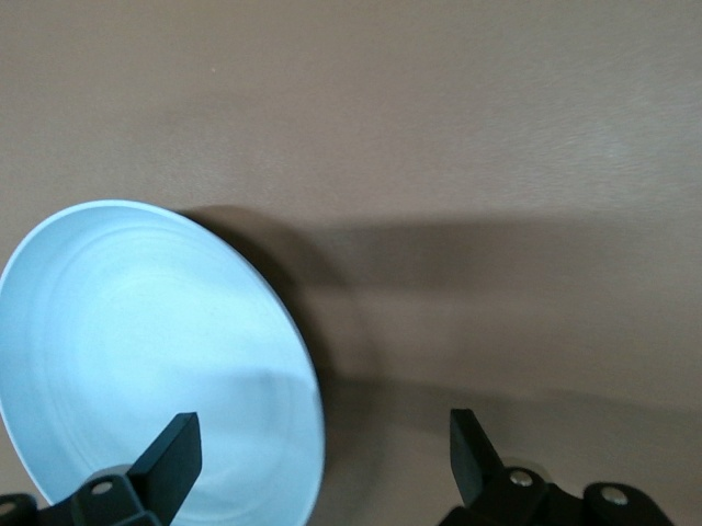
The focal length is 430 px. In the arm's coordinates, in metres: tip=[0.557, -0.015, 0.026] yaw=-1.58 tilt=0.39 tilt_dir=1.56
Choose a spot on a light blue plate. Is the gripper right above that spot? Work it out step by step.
Light blue plate: pixel (137, 322)
Spot straight below the gripper: (357, 387)
Offset right in the picture ≈ -0.127 m
Offset up in the picture ≈ 0.021 m
Picture right, in the arm's axes = (cos(yaw), sin(yaw)) = (cos(-1.58), sin(-1.58)) = (-0.009, -1.000)
Picture up, in the arm's axes = (-sin(yaw), cos(yaw)) = (1.000, -0.009)
Move = offset right × picture right + offset up × picture up = -0.127 × (-0.009, -1.000) + 0.021 × (1.000, -0.009) = (0.022, 0.127) m
Target = tip + move = (0.557, -0.015) + (0.022, 0.127) = (0.579, 0.112) m
Distance to move = √(0.022² + 0.127²) = 0.129 m
Lined up (within 0.02 m)? 0.129 ≥ 0.02, so no
